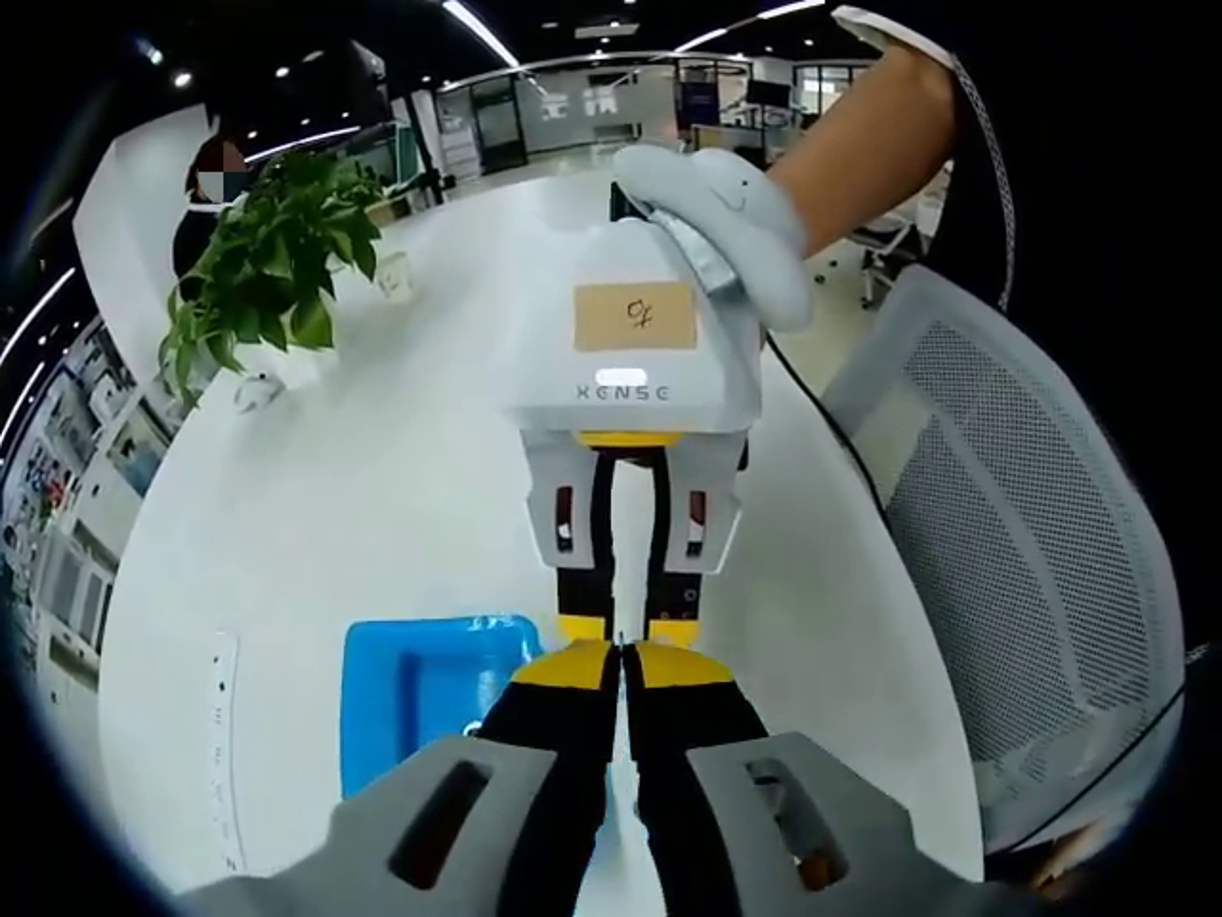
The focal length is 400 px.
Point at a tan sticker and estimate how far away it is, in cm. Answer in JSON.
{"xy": [634, 316], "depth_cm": 7.9}
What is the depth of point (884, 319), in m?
0.26
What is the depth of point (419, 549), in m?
0.28
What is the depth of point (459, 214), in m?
1.03
